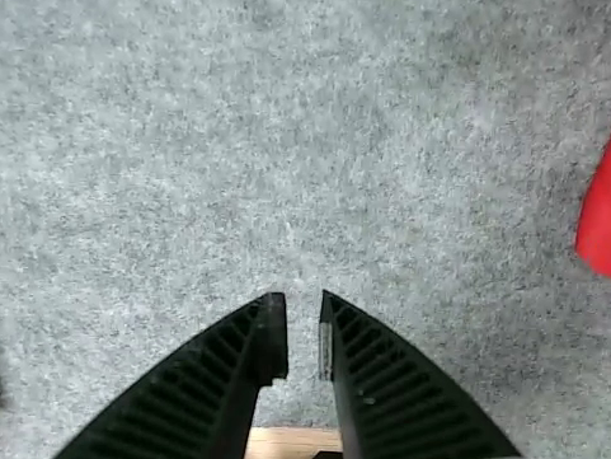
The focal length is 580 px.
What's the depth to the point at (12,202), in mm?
approx. 204 millimetres
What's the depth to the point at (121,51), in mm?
approx. 179 millimetres
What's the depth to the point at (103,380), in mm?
approx. 240 millimetres
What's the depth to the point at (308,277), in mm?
approx. 216 millimetres
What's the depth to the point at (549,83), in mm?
approx. 182 millimetres
